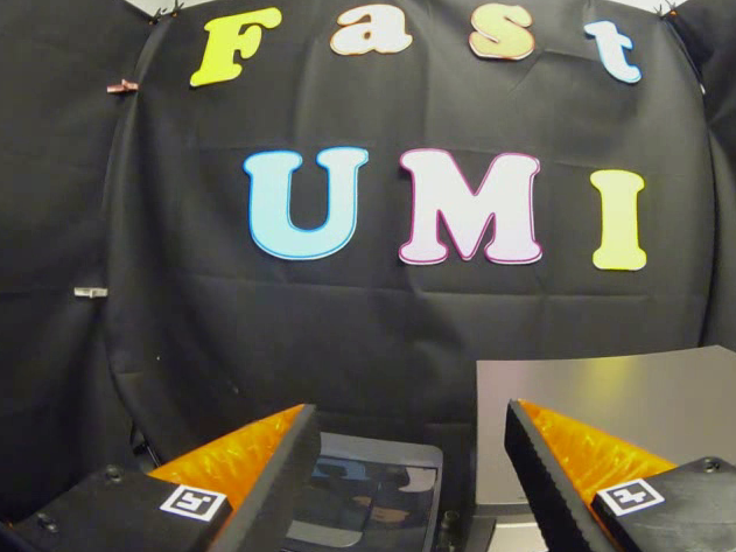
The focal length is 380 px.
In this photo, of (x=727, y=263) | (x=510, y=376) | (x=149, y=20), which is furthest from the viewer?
(x=149, y=20)

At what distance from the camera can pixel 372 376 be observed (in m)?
0.950

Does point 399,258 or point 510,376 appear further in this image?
point 399,258

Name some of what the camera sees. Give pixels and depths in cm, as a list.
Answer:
- closed washing machine (358, 532): 39.7 cm

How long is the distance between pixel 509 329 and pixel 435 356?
201 mm

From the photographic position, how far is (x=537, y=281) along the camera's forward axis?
0.894 metres

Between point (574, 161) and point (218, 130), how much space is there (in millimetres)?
997

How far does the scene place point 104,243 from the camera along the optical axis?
983 millimetres

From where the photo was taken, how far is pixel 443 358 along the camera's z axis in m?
0.928

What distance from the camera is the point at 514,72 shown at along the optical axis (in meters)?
0.866

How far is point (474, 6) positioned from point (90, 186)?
4.397ft

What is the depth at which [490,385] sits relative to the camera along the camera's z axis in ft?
1.312

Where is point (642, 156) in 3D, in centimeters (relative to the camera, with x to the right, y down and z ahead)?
(75.1, -37.4, 80.9)

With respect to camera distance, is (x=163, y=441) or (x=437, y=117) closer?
(x=437, y=117)

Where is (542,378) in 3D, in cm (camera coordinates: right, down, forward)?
(20.1, 14.2, 40.0)

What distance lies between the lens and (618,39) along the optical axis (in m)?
0.781

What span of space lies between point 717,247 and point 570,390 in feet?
2.823

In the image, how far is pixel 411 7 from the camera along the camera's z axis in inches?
34.94
